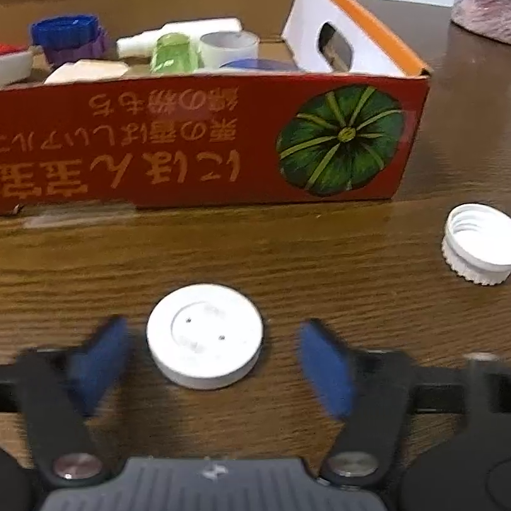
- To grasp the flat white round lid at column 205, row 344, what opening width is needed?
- 4.0 centimetres
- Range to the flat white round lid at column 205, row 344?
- 15.3 centimetres
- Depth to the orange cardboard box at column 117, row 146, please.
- 19.3 centimetres
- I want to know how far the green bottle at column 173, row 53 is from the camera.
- 29.8 centimetres
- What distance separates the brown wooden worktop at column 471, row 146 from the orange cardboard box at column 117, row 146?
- 22.8 centimetres
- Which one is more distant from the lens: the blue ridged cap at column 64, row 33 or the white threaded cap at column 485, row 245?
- the blue ridged cap
